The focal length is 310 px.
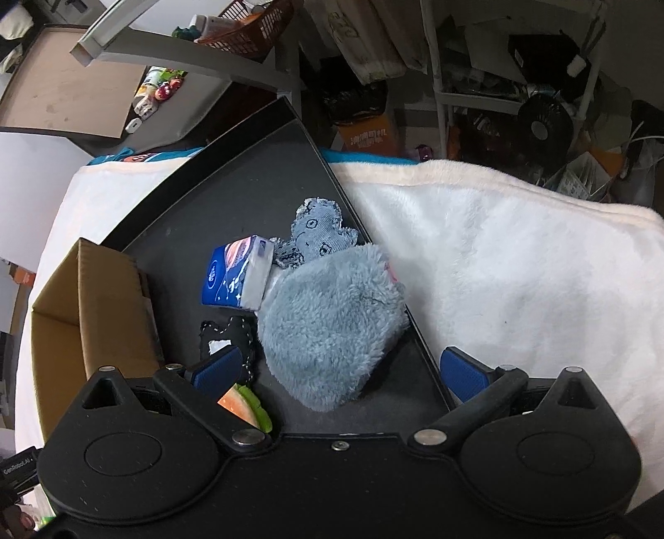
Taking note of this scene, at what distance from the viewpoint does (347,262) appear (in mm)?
151

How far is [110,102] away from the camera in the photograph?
510 mm

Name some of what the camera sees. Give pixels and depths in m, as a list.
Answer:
- tray [233,199]: 0.284 m

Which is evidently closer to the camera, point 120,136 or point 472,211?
point 472,211

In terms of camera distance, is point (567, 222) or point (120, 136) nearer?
point (567, 222)

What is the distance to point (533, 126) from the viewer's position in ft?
1.282

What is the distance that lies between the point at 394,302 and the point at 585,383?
100 mm

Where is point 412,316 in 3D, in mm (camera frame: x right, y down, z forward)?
(46, 27, 193)

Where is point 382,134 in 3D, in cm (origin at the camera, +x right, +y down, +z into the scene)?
(9.3, -30.9, 62.9)

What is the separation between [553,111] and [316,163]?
1.291 feet

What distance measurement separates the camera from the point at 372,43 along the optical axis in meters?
0.408

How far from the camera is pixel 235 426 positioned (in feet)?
0.193

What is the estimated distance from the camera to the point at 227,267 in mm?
214

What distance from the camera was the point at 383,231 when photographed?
0.218 m

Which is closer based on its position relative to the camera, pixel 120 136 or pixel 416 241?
pixel 416 241

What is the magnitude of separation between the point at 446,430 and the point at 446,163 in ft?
0.633

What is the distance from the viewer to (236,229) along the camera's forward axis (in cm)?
27.1

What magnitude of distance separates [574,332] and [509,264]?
0.219ft
